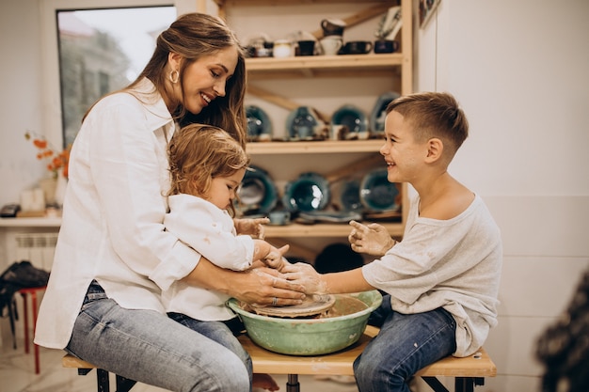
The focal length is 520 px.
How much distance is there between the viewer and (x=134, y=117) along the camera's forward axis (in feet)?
4.70

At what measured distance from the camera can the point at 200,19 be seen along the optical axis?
158 centimetres

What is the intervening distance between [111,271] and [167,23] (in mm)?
2727

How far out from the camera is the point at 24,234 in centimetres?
358

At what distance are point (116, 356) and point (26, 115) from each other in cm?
297

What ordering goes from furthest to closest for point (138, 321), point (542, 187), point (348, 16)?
point (348, 16), point (542, 187), point (138, 321)

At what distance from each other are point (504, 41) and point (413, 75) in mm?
1053

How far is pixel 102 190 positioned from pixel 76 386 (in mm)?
1817

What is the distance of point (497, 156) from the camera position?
2.05 m

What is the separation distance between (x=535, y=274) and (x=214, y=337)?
130 centimetres

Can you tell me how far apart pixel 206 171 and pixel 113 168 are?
0.84ft

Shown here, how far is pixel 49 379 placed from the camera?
112 inches

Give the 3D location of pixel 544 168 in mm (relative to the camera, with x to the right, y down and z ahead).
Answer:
(951, -104, 1998)

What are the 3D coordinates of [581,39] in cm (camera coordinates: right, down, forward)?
(106, -58, 194)

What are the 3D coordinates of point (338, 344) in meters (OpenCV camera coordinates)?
(0.12, 0.41, 1.43)

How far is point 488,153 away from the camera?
2.05 metres

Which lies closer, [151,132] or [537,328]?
[151,132]

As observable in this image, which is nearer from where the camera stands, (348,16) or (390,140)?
(390,140)

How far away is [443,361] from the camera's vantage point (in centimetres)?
141

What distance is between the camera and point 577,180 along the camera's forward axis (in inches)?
77.2

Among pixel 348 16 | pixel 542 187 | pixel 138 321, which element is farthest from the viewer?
pixel 348 16

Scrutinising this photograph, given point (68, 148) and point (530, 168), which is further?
point (68, 148)

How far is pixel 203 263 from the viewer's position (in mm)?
1419
